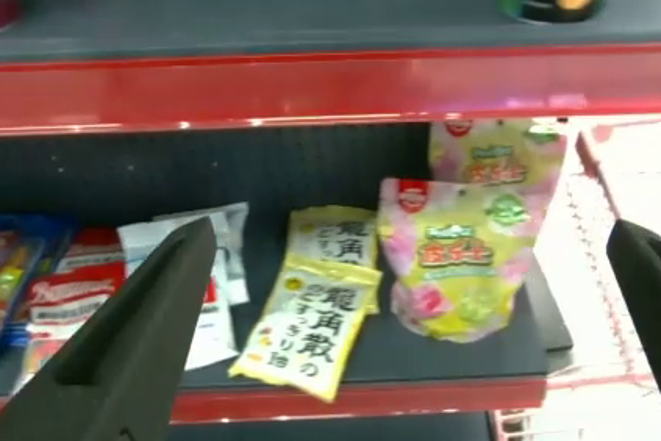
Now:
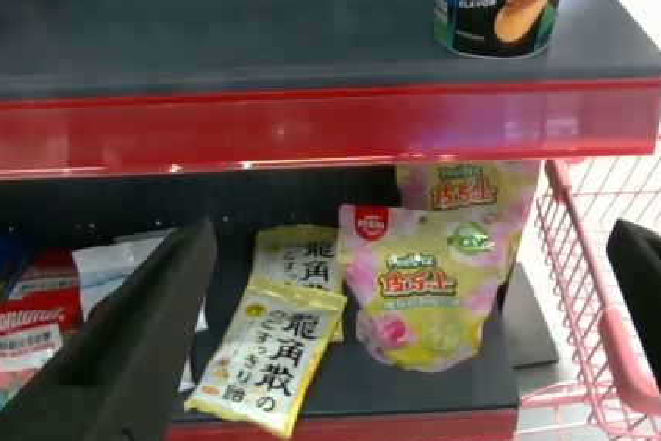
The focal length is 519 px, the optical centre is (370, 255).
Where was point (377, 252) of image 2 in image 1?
[417, 224]
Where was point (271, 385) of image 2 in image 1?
[312, 352]
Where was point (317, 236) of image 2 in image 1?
[349, 217]
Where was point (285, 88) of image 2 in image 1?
[369, 50]
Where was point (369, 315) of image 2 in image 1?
[407, 285]
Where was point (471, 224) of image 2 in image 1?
[508, 196]
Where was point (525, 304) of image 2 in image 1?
[542, 292]
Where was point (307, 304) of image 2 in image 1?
[343, 278]
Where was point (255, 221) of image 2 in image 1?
[289, 201]
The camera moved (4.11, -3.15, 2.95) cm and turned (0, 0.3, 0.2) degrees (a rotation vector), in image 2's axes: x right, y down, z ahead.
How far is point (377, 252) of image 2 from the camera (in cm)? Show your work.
In image 1: (417, 224)
Lens distortion: small
Corrected for the turn = (417, 224) rotated by (0, -0.3, -0.2) degrees = (414, 224)
Parallax in x = 414 - 377 = 37 px
Pixels from centre = 414 - 370 = 44 px
Depth = (focal length · move right - pixels from centre · move ahead) / parallax = (519 · 4.11 - 44 · 2.95) / 37 = (2133.09 - 129.8) / 37 = 2003.29 / 37 = 54.1 cm
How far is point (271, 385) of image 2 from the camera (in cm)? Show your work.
In image 1: (312, 352)
Lens distortion: small
Corrected for the turn = (312, 352) rotated by (0, -0.3, -0.2) degrees = (310, 352)
Parallax in x = 310 - 271 = 39 px
Pixels from centre = 310 - 370 = -60 px
Depth = (focal length · move right - pixels from centre · move ahead) / parallax = (519 · 4.11 - (-60) · 2.95) / 39 = (2133.09 - (-177)) / 39 = 2310.09 / 39 = 59.2 cm
